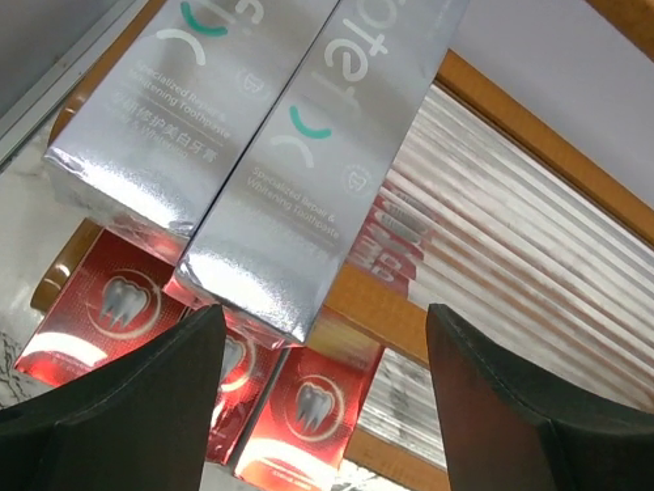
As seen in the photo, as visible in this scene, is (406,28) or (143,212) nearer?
(143,212)

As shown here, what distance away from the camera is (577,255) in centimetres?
46.7

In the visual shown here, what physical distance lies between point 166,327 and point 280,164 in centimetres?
14.1

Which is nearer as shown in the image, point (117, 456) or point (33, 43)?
point (117, 456)

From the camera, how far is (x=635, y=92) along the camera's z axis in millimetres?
380

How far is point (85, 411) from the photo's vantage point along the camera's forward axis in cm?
7.6

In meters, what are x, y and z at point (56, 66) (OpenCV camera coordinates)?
(-0.181, -0.120, 0.348)

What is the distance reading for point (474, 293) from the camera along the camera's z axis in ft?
1.342

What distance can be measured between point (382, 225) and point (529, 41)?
18.9 cm

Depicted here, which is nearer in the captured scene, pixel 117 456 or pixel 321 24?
pixel 117 456

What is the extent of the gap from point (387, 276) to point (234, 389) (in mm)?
115

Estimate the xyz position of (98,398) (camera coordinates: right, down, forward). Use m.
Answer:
(-0.037, 0.025, 0.083)

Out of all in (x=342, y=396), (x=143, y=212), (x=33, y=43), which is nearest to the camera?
(x=143, y=212)

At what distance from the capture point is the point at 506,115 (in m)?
0.253

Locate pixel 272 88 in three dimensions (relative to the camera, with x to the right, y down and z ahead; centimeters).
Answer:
(-1.7, -5.0, 16.3)

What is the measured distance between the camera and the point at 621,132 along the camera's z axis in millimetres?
411

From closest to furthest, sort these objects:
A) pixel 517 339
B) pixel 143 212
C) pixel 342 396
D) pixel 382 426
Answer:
pixel 143 212 < pixel 342 396 < pixel 382 426 < pixel 517 339

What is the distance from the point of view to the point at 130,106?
0.478 ft

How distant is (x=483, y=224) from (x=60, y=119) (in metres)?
0.349

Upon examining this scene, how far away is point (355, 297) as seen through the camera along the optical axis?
20.2 cm

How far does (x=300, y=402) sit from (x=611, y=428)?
0.235m

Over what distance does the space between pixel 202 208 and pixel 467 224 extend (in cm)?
31.5

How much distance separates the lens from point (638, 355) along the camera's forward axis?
0.468 meters
